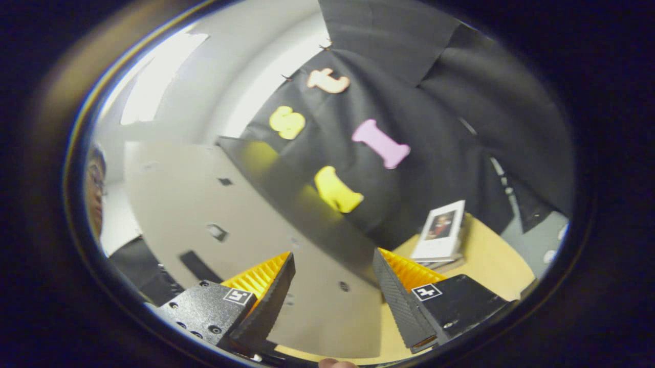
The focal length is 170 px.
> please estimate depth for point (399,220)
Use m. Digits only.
0.962
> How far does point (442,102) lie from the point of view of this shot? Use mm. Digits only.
631
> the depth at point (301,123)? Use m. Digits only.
0.995
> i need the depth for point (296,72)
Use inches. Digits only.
35.8
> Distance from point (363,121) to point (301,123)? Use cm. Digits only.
40.1
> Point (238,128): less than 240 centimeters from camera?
yes
